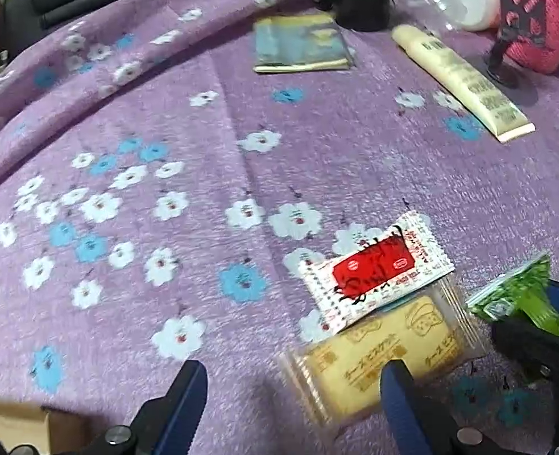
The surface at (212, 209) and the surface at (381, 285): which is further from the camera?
surface at (212, 209)

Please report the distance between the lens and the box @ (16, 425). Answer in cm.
13.2

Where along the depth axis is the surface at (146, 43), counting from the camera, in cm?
27.8

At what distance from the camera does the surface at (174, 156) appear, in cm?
22.2

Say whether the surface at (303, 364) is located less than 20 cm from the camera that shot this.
yes

